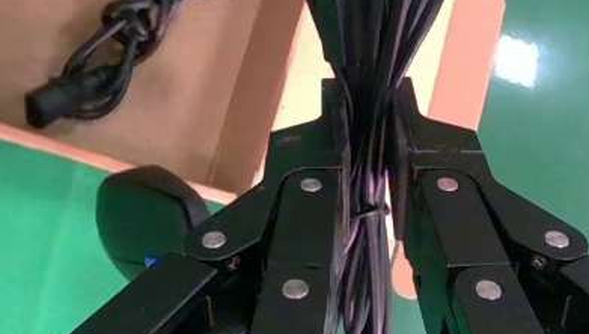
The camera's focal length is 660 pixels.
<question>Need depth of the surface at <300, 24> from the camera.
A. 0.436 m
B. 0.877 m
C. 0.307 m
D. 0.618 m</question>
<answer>A</answer>
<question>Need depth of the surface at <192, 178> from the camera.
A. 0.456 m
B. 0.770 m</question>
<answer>A</answer>
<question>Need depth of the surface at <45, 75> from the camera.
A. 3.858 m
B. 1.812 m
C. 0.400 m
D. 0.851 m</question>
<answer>C</answer>
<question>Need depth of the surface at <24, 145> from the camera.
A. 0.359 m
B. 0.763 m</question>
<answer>A</answer>
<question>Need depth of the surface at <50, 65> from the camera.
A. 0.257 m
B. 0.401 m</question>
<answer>B</answer>
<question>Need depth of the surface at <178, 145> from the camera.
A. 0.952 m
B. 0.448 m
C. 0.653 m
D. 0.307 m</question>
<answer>B</answer>
